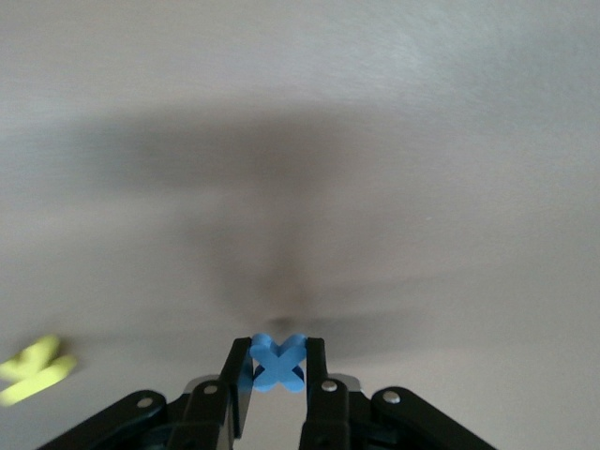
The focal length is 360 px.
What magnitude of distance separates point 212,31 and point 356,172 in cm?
7.5

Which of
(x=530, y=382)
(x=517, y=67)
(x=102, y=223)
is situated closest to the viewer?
(x=517, y=67)

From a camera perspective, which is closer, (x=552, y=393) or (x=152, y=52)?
(x=152, y=52)

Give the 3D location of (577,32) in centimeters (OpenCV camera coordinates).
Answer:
(9.8, -6.9, 12.9)

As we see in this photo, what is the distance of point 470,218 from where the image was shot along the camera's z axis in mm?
151

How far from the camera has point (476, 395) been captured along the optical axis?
7.05 inches

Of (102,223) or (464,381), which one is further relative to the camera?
(464,381)

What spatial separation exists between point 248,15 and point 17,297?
0.530ft

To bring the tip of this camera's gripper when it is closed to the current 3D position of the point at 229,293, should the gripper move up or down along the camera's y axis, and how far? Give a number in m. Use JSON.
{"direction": "up", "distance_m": 0.029}

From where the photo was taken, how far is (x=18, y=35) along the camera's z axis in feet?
0.435

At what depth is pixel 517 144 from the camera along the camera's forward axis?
5.57 inches

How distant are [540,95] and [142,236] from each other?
16.9cm

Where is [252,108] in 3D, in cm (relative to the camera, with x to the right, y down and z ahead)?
(-1.9, -4.5, 13.9)

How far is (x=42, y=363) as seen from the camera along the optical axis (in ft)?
0.553

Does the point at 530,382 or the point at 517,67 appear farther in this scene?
the point at 530,382

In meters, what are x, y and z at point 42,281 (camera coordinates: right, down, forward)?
(-0.118, 0.025, 0.164)

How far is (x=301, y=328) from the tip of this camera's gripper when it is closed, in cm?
1.7

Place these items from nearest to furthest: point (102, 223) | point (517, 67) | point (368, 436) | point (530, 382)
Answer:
1. point (368, 436)
2. point (517, 67)
3. point (102, 223)
4. point (530, 382)

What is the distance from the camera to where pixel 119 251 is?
159 mm

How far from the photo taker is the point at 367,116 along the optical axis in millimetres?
139

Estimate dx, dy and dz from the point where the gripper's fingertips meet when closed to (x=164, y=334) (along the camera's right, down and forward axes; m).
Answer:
(-0.054, -0.009, 0.008)

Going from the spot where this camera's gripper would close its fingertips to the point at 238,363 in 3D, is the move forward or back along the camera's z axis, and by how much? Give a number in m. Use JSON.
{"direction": "back", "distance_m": 0.029}

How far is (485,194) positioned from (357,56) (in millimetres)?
75

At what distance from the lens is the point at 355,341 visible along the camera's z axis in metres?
0.171

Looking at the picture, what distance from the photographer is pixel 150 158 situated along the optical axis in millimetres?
146

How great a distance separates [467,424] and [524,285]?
0.081m

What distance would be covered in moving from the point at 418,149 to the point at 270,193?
2.43 inches
